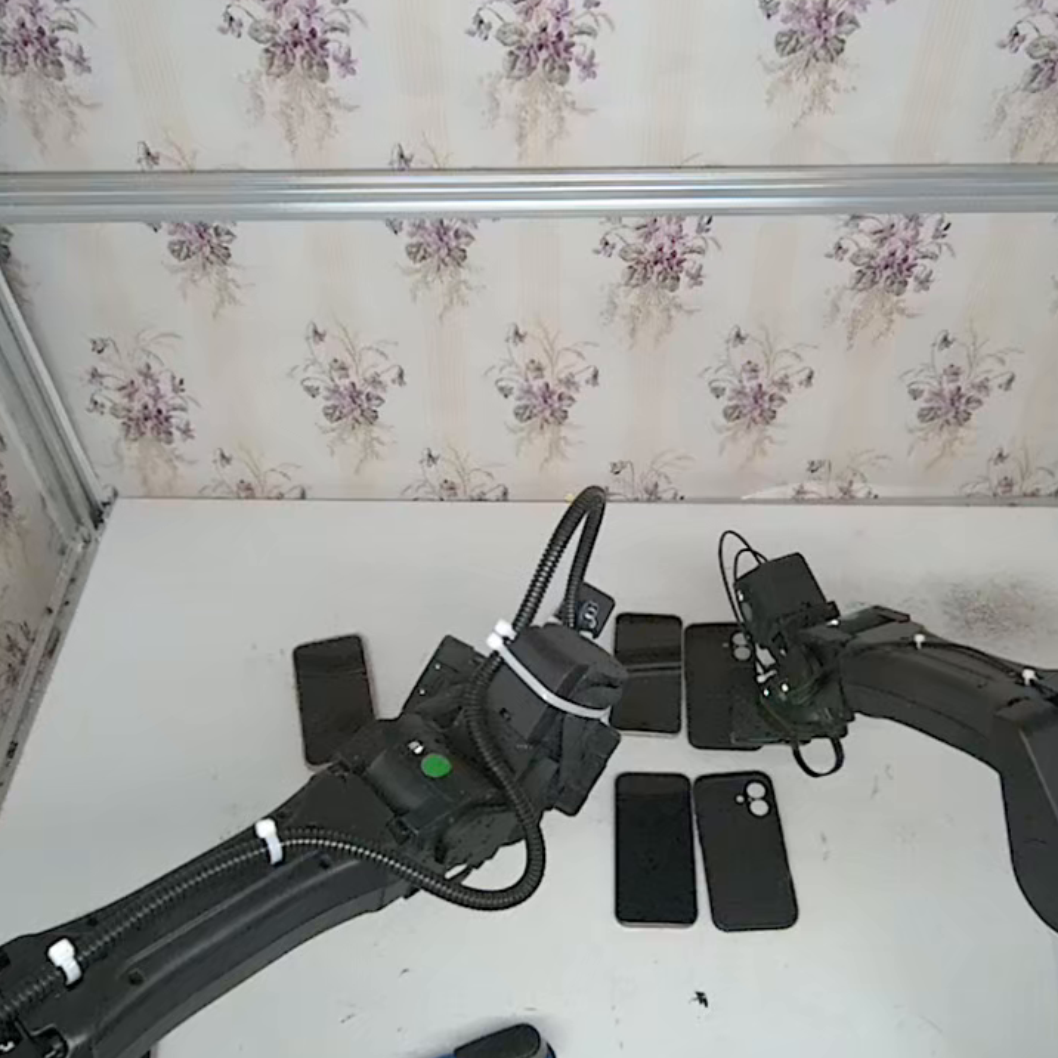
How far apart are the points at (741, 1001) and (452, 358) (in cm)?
70.5
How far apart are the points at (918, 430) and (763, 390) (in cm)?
19.3
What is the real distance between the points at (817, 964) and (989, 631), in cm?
42.8
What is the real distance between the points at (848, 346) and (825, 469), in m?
0.159
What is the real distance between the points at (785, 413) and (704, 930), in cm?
59.4
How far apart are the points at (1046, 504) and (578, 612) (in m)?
0.836
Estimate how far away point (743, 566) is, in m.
1.186
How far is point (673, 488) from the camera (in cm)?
127.8
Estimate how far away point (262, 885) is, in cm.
48.3
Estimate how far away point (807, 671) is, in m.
0.777
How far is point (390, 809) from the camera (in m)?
0.528
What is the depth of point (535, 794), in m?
0.606
